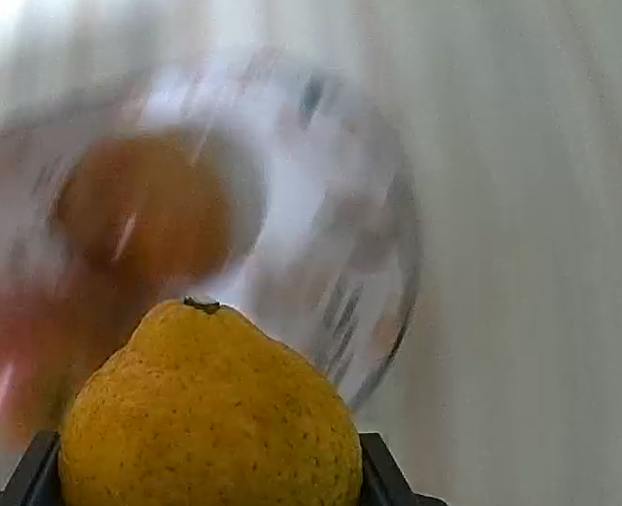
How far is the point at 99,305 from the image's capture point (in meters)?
0.175

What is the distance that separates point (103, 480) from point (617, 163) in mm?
216

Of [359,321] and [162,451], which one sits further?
[359,321]

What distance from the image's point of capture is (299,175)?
218 mm

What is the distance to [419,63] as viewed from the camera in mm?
234

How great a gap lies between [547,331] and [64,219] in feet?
0.566

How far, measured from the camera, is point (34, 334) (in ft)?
0.520

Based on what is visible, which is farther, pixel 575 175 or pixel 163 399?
pixel 575 175

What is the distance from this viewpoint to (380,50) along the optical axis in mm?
239

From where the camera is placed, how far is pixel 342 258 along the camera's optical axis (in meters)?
0.206

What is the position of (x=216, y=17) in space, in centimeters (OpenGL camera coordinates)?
(-4.1, 11.4, -25.9)

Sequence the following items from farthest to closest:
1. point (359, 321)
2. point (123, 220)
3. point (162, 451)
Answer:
point (359, 321) > point (123, 220) > point (162, 451)

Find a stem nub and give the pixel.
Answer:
[200,304]

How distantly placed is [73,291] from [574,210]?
0.185 metres

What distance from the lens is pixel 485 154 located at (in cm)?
22.0

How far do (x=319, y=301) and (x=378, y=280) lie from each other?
24 millimetres

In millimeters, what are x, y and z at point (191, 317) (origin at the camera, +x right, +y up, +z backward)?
(-21, -11, -98)

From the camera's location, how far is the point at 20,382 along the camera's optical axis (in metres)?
0.153
